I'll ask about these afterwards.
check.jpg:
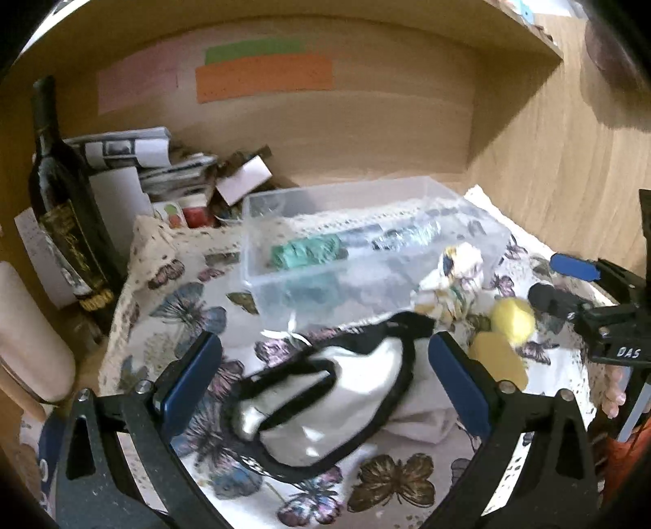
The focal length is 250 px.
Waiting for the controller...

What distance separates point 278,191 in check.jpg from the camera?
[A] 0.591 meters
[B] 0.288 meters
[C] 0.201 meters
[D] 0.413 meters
B
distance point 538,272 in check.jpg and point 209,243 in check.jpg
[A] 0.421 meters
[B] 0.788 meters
A
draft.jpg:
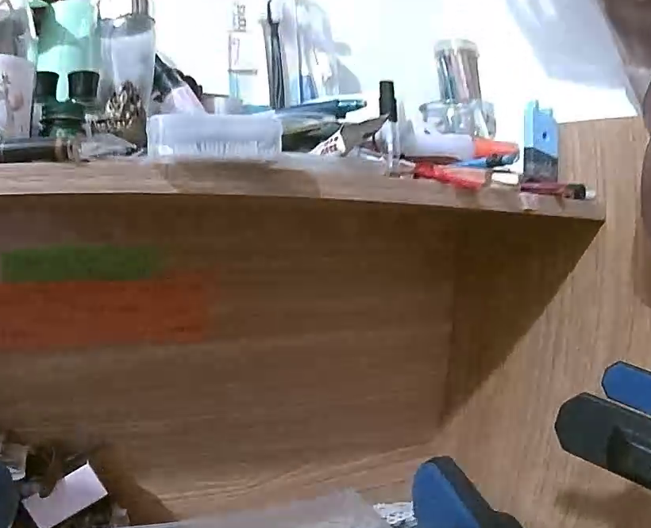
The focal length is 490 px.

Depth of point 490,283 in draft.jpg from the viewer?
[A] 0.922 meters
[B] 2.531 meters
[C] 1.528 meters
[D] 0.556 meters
D
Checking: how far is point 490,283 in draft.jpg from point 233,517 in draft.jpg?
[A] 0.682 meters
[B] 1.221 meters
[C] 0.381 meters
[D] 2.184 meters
C
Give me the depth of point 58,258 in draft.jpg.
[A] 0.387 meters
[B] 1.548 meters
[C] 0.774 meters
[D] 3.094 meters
A
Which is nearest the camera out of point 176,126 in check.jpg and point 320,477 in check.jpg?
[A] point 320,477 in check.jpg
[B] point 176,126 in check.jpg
A
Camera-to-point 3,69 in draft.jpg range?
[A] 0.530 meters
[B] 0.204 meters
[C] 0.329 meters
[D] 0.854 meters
B
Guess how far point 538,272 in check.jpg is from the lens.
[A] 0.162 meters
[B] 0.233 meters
B
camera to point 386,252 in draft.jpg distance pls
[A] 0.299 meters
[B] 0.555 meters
B
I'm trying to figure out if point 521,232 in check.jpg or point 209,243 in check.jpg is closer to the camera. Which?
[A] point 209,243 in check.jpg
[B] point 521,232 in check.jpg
A
